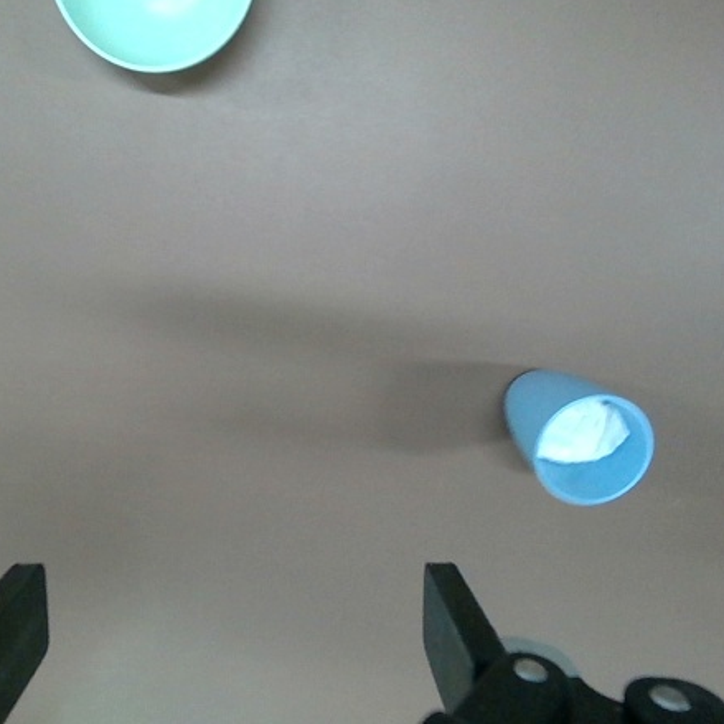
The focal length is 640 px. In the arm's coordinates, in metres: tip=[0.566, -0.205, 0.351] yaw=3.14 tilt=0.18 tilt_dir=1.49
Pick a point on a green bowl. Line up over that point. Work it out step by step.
Green bowl: pixel (157, 2)
Going straight down, the gripper lands at: (269, 295)
Error right in the image ~ -0.075 m
Error up in the image ~ 0.215 m
Image right, in the arm's axes = (cos(yaw), sin(yaw)) = (cos(3.14), sin(3.14)) = (-1.000, 0.002)
Image up, in the arm's axes = (-sin(yaw), cos(yaw)) = (-0.002, -1.000)
Move = error right * image right + error up * image up = -0.075 * (-1.000, 0.002) + 0.215 * (-0.002, -1.000) = (0.075, -0.215) m
Target = tip + move = (0.566, -0.205) + (0.075, -0.215) = (0.641, -0.420) m
Length of the move = sqrt(0.075**2 + (-0.215)**2) = 0.228 m
Lined up before moving (within 0.02 m)? 0.228 >= 0.02, so no
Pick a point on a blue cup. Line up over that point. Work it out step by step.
Blue cup: pixel (538, 394)
Going straight down, the gripper lands at: (269, 295)
Error right in the image ~ 0.194 m
Error up in the image ~ -0.065 m
Image right, in the arm's axes = (cos(yaw), sin(yaw)) = (cos(3.14), sin(3.14)) = (-1.000, 0.002)
Image up, in the arm's axes = (-sin(yaw), cos(yaw)) = (-0.002, -1.000)
Move = error right * image right + error up * image up = 0.194 * (-1.000, 0.002) + (-0.065) * (-0.002, -1.000) = (-0.194, 0.065) m
Target = tip + move = (0.566, -0.205) + (-0.194, 0.065) = (0.372, -0.140) m
Length of the move = sqrt((-0.194)**2 + 0.065**2) = 0.205 m
Lined up before moving (within 0.02 m)? 0.205 >= 0.02, so no
